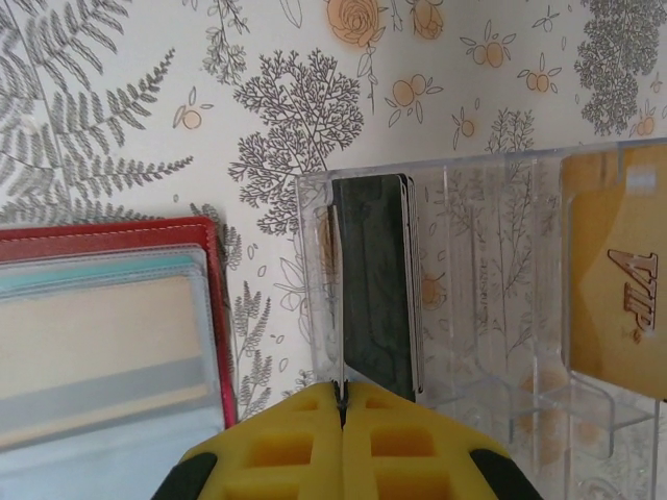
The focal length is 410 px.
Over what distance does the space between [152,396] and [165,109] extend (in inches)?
4.67

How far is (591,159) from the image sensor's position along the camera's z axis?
14.6cm

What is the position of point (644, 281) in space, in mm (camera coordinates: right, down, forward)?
(105, 11, 137)

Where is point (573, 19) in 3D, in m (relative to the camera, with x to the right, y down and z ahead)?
(0.138, -0.134, 0.234)

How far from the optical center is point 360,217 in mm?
178

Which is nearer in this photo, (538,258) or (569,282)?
(569,282)

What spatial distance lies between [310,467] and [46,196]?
15.3 cm

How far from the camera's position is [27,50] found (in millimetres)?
148

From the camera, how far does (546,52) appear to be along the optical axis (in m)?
0.231

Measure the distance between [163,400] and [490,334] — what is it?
0.586ft

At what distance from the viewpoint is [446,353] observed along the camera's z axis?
0.756ft

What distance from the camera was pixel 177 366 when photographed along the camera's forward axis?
17.0cm

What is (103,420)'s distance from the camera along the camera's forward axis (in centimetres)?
16.3

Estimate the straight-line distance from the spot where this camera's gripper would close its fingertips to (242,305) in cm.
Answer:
10.5

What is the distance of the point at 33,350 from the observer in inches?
5.93

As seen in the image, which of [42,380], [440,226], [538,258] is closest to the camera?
[42,380]

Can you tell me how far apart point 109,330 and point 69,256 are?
0.032 meters

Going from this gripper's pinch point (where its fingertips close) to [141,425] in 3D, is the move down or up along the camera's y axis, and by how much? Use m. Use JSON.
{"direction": "down", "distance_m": 0.038}

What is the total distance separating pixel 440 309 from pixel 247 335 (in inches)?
4.17

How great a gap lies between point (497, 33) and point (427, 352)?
0.583 ft

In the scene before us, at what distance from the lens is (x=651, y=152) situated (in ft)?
0.424

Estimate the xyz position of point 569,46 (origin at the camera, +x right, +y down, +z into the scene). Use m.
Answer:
(0.136, -0.119, 0.236)

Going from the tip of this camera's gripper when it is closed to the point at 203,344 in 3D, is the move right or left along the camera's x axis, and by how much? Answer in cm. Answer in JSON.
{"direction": "left", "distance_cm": 5.7}

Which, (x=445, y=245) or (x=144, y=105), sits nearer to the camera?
(x=144, y=105)

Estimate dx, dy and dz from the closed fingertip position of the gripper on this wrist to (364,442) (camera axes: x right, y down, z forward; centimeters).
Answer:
(0.3, -0.4, -2.7)

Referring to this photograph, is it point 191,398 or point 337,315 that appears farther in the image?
point 337,315

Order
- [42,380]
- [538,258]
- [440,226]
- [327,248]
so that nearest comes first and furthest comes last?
[42,380] < [327,248] < [440,226] < [538,258]
